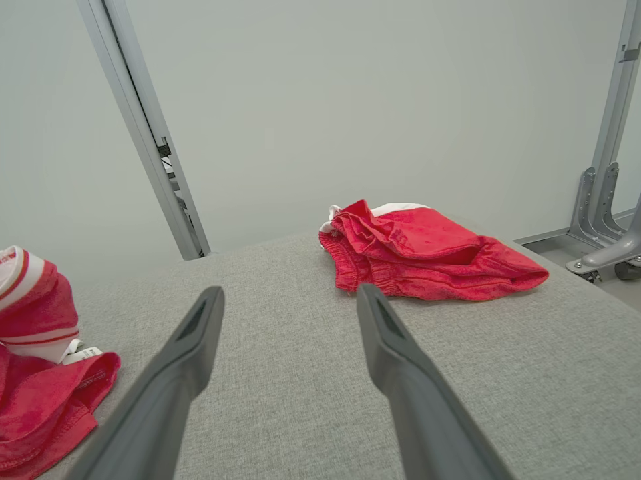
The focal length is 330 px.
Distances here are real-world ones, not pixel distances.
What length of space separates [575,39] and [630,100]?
0.725 ft

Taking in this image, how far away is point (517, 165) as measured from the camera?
32.64 inches

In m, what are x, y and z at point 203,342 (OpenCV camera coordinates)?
(-0.029, 0.026, 0.080)

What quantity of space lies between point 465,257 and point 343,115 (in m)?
0.474

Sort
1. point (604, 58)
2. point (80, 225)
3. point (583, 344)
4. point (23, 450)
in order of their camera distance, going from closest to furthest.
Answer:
point (23, 450), point (583, 344), point (80, 225), point (604, 58)

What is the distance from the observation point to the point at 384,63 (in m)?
0.656

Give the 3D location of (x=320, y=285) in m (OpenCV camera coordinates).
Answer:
(-0.001, 0.044, 0.324)

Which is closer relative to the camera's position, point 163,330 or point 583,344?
point 583,344

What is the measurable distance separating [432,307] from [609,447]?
0.135m

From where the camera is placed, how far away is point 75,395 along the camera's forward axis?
216 millimetres

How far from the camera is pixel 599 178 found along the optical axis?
88.2cm

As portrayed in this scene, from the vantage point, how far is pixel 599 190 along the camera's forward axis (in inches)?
35.20

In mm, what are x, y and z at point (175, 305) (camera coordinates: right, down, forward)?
(-147, 67, 323)

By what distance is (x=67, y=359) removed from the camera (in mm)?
225

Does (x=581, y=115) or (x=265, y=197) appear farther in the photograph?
(x=581, y=115)

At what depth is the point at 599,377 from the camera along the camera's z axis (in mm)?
204

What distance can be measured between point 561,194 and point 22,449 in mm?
1106

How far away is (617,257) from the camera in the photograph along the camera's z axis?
0.813 metres

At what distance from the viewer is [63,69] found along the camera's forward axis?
1.675ft

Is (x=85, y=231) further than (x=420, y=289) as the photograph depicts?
Yes

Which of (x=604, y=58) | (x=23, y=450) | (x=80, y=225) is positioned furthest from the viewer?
(x=604, y=58)

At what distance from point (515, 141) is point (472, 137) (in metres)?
0.116

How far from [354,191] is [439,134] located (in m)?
0.221
